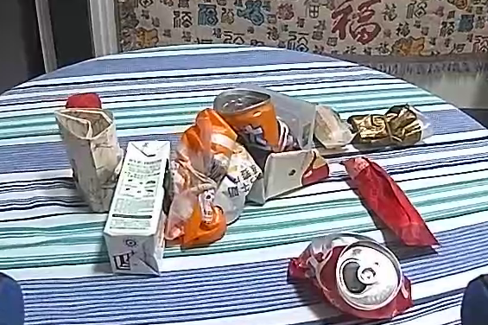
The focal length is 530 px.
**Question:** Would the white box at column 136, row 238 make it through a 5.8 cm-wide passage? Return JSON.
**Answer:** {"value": true}

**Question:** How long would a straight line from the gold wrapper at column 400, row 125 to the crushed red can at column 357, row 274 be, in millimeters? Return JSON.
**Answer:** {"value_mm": 239}

